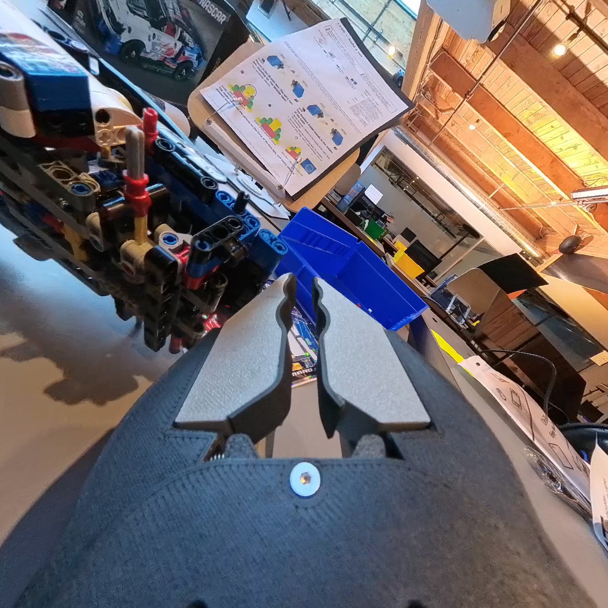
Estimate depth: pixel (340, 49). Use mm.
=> 625mm
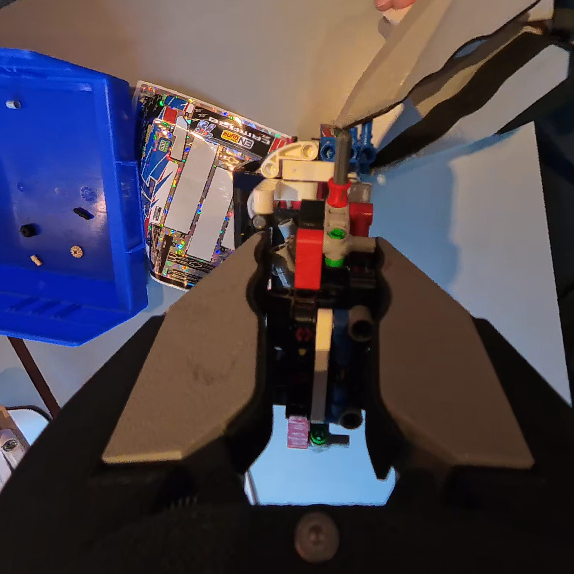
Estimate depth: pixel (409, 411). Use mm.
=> 69mm
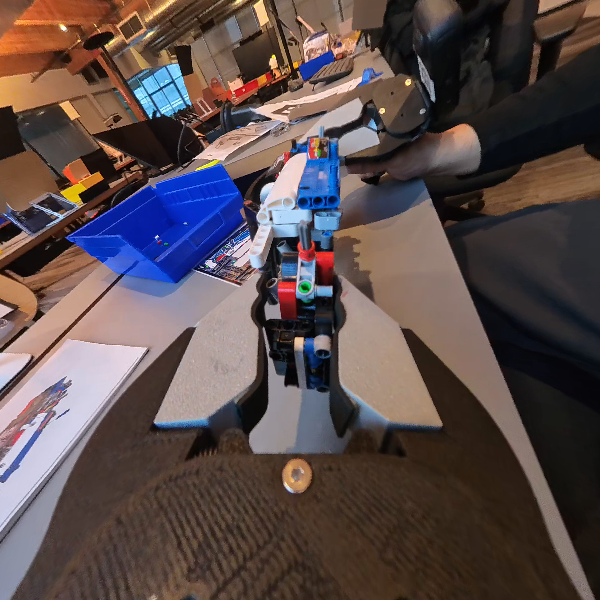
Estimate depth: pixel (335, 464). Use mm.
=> 52mm
